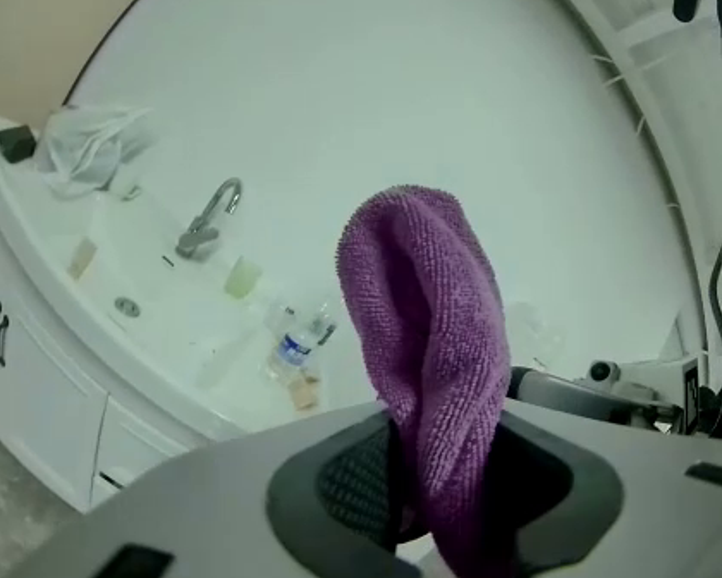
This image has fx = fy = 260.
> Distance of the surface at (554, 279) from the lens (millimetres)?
Somewhere near 957 millimetres.
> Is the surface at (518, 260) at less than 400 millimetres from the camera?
Nope.
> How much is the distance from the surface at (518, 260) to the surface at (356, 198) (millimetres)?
Roughly 683 millimetres in a straight line.
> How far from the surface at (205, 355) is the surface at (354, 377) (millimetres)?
Estimated: 493 millimetres.
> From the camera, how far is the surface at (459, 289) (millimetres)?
It's 80 millimetres away.
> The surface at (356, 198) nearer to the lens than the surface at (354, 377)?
Yep.
